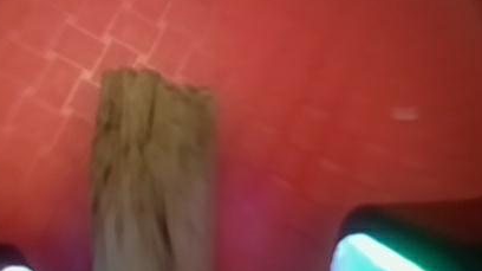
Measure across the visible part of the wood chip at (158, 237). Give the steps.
Actual size: about 2.1 cm
Opposite edges: (92, 237), (211, 238)
Size in the image = sqrt((211 - 92)^2 + (238 - 237)^2) = 119 px
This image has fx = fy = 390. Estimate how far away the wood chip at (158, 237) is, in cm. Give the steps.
Distance from the camera = focal length * actual size / size in the image = 390 * 2.1 / 119 = 6.9 cm
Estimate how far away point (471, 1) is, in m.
0.089
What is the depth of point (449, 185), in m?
0.087
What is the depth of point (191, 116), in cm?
6.8
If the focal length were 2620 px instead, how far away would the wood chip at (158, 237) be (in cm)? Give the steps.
Distance from the camera = focal length * actual size / size in the image = 2620 * 2.1 / 119 = 46.2 cm
